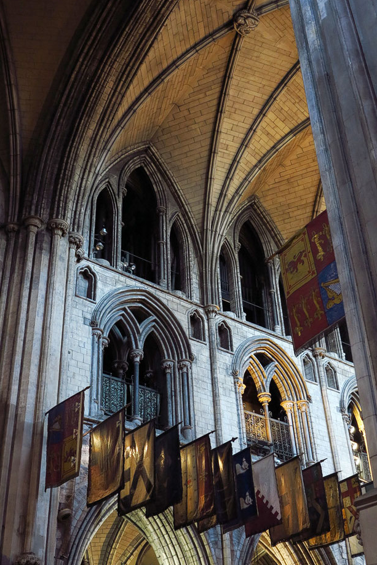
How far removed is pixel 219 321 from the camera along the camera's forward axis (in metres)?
17.2

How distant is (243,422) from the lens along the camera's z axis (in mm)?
15793

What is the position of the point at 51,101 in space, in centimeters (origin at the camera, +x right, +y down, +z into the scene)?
(-300, -398, 1548)

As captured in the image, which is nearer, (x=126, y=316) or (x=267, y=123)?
(x=126, y=316)

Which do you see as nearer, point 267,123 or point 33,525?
point 33,525

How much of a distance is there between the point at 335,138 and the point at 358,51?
0.79m

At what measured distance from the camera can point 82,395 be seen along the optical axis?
1091 cm

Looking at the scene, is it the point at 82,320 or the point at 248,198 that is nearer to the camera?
the point at 82,320

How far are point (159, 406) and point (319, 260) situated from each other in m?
7.64

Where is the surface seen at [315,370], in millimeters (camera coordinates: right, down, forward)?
(3348, 2316, 18462)

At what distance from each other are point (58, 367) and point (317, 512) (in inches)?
210

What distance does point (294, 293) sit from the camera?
900 cm

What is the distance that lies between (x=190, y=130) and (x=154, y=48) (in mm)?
2887

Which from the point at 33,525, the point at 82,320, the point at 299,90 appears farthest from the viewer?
the point at 299,90

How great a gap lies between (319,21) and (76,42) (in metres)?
9.56

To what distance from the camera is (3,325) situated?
1277 cm

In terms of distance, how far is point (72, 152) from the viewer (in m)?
15.3

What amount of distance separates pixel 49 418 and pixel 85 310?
3.45m

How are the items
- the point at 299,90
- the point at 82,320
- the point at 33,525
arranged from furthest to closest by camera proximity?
the point at 299,90 > the point at 82,320 > the point at 33,525

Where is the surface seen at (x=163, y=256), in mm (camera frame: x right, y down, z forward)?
(-613, -655, 17485)

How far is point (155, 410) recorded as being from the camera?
1505 cm

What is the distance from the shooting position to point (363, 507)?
6047 mm

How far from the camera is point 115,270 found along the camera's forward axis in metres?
15.9
